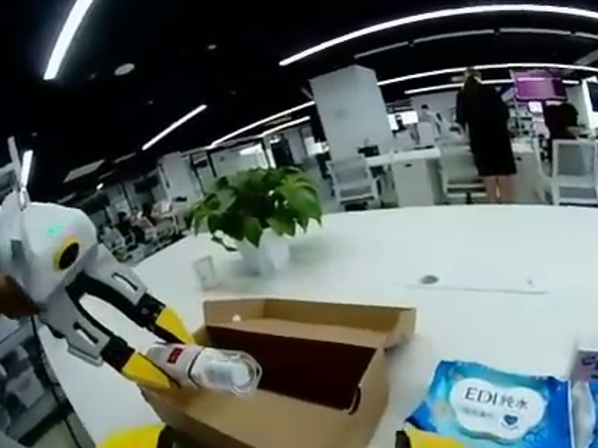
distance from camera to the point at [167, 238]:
17.9 feet
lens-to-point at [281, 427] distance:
1.0 feet
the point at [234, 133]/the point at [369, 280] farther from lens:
the point at [234, 133]
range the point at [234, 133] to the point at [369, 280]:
19.0 feet
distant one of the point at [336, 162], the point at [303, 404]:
the point at [336, 162]
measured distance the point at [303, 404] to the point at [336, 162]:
11.0 feet
